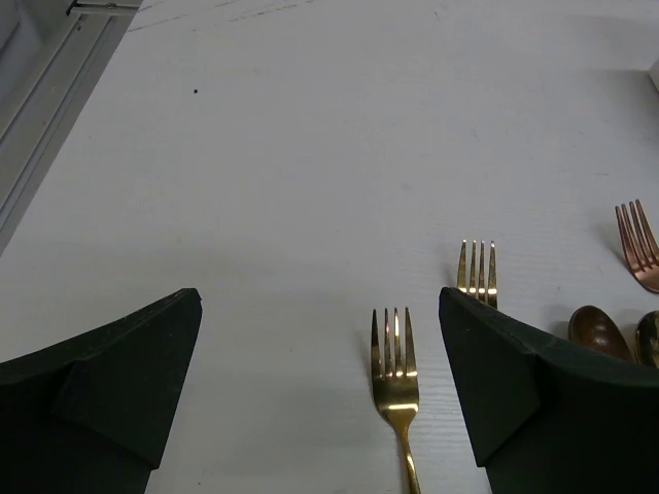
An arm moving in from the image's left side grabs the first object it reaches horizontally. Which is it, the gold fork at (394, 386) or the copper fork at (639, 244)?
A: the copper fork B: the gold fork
B
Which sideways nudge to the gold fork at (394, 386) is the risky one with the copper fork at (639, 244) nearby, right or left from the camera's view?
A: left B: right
B
